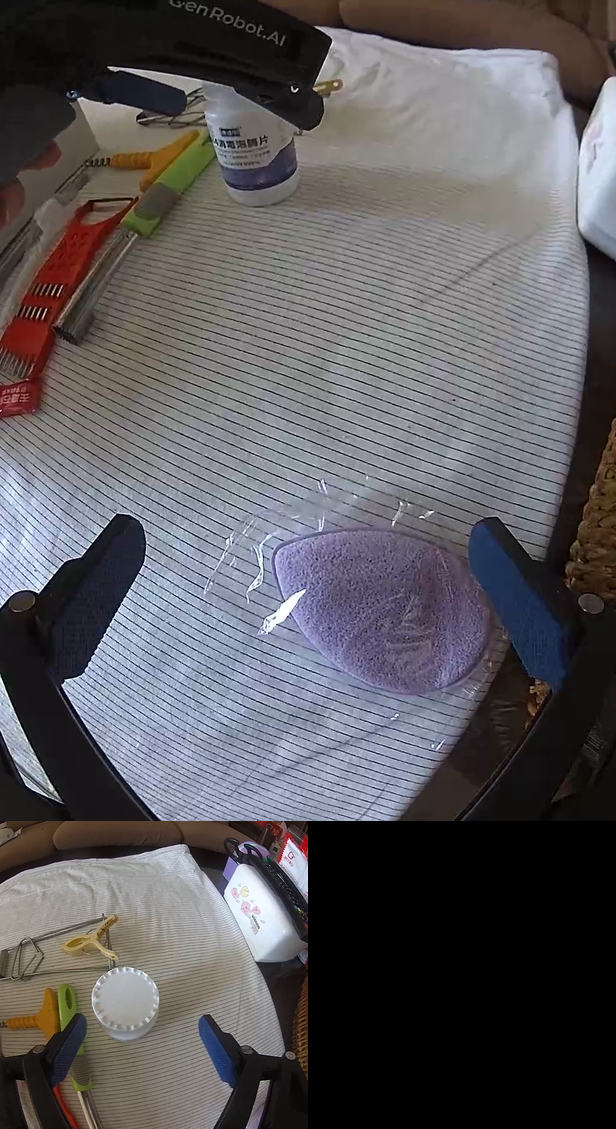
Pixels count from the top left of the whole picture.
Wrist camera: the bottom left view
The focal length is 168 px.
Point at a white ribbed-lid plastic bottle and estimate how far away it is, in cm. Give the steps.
Pixel: (126, 1002)
Edges: (91, 1003), (159, 1003)
Size in pixels = 159 - 91 = 68 px
Real size ≈ 4.2 cm
Depth = focal length × real size / size in pixels = 168 × 4.2 / 68 = 10.4 cm
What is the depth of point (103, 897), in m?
0.274
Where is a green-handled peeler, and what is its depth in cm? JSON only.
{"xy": [67, 1002], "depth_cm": 17.6}
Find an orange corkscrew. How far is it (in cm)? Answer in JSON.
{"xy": [37, 1019], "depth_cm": 16.1}
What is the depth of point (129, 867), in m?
0.325
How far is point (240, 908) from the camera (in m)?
0.241
